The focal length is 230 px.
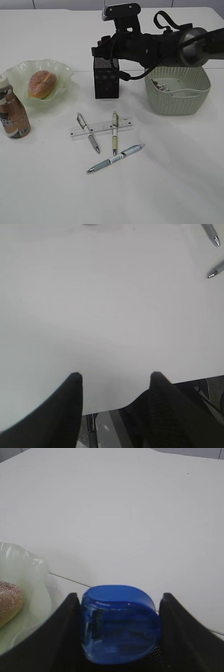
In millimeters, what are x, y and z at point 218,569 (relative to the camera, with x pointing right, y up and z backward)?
(164, -15, -348)

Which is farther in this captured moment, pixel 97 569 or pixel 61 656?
pixel 97 569

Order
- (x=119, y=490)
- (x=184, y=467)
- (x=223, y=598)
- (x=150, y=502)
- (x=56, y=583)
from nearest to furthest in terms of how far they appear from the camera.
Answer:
(x=223, y=598) → (x=56, y=583) → (x=150, y=502) → (x=119, y=490) → (x=184, y=467)

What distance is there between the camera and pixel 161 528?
0.432 meters

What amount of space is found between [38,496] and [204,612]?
0.452m

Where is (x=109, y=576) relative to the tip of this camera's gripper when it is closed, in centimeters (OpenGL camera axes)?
(-0.7, -0.5, -23.1)

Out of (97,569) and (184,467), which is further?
(184,467)

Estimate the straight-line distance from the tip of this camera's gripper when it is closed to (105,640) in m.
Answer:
0.022

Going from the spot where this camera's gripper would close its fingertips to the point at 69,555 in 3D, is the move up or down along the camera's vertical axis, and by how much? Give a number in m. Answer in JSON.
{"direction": "up", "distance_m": 0.028}

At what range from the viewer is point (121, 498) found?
52.8cm

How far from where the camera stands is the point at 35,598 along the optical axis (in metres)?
0.290

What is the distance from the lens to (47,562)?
15.18 inches

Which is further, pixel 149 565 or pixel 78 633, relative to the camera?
pixel 149 565

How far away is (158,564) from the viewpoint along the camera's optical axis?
0.365 metres

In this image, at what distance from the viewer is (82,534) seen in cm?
43.6

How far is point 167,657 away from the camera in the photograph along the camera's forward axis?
0.323 ft

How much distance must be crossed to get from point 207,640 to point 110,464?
679 millimetres

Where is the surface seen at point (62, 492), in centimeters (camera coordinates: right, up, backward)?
(-12.1, 16.6, -56.3)

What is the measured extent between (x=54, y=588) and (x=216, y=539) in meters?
0.287

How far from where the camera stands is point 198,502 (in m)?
0.494

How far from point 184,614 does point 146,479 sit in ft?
1.826

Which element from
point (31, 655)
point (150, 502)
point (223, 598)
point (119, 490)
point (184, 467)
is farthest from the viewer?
point (184, 467)

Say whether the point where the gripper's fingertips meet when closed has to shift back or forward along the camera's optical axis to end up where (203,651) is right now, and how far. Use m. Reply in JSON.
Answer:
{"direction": "back", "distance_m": 0.053}

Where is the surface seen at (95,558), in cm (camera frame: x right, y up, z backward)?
(-2.7, 0.3, -38.5)

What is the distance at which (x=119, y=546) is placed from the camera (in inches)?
15.92

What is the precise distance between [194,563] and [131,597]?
282 mm

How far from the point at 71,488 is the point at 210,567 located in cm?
39.2
